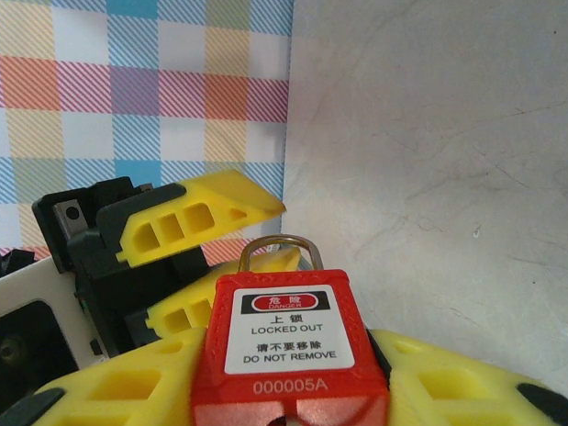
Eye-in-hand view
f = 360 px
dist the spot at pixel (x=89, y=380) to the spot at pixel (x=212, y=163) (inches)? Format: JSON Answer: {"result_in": 28.2}
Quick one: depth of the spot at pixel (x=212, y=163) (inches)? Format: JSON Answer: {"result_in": 29.9}
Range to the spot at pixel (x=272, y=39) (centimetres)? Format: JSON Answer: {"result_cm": 73.4}
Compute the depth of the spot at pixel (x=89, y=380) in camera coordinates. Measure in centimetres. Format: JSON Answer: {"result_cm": 6.6}
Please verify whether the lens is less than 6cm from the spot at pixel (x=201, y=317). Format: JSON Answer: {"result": false}
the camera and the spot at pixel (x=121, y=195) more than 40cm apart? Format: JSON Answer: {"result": false}
